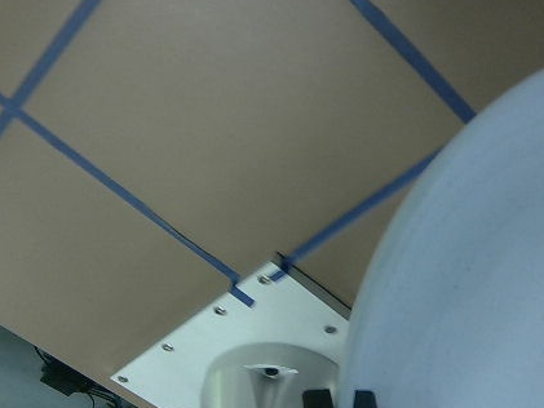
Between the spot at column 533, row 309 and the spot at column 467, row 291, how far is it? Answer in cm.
2.7cm

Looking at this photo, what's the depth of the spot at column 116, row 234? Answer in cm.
51.0cm

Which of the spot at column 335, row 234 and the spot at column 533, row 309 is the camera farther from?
the spot at column 335, row 234

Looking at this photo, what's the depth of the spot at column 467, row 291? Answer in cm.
21.8cm

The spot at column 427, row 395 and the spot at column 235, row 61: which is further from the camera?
the spot at column 235, row 61

